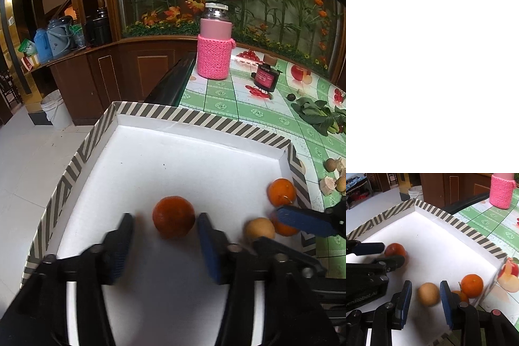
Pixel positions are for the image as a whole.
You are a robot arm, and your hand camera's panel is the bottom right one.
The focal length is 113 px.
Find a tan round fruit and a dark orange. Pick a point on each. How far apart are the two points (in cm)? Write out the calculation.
Tan round fruit: pixel (428, 294), depth ≈ 12.0 cm
Dark orange: pixel (395, 250), depth ≈ 15.7 cm
Gap across the image ≈ 6.8 cm
Depth gap = 15.7 − 12.0 = 3.7 cm
Total distance = √(gap across the image² + depth gap²) = √(6.8² + 3.7²) = 7.7 cm
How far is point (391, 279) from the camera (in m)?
0.16
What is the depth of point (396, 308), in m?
0.07
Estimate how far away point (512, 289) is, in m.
0.13
